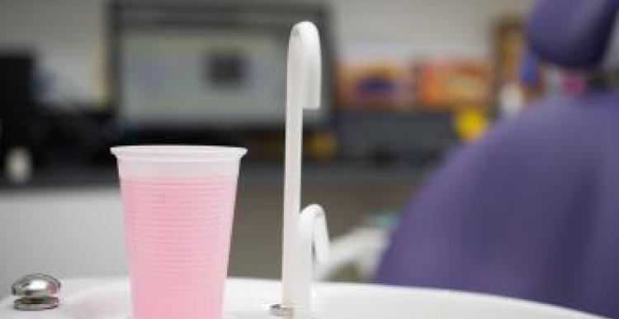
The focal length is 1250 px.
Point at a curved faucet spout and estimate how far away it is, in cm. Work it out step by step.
Pixel: (294, 138)
Edges: (284, 307), (306, 21)
Size in pixels = √((306 - 284)² + (307 - 21)²) = 287 px
Physical size ≈ 15.7 cm
Distance from the camera = focal length × physical size / size in pixels = 1250 × 15.7 / 287 = 68.4 cm
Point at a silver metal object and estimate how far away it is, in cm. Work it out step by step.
Pixel: (35, 292)
Edges: (13, 294), (59, 288)
Size in pixels = √((59 - 13)² + (294 - 288)²) = 46 px
Physical size ≈ 2.6 cm
Distance from the camera = focal length × physical size / size in pixels = 1250 × 2.6 / 46 = 70.7 cm
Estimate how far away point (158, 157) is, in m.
0.65
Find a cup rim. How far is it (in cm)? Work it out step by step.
Pixel: (176, 152)
Edges: (110, 150), (245, 152)
Size in pixels = √((245 - 110)² + (152 - 150)²) = 135 px
Physical size ≈ 7.1 cm
Distance from the camera = focal length × physical size / size in pixels = 1250 × 7.1 / 135 = 65.7 cm
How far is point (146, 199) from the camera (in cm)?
65.0
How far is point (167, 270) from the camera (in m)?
0.65
